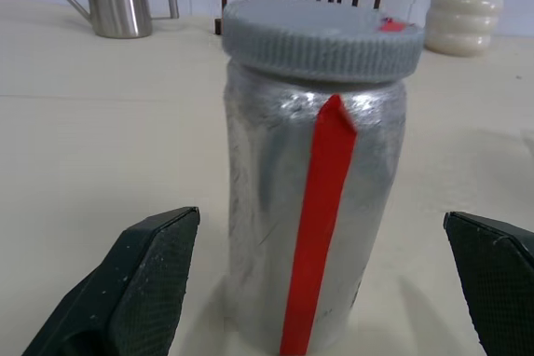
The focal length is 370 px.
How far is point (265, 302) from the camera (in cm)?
10.9
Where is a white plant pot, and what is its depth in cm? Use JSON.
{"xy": [463, 20], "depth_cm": 49.1}
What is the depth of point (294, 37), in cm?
6.6
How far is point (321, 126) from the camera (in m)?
0.071
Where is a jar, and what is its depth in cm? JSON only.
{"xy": [314, 198], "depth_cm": 8.0}
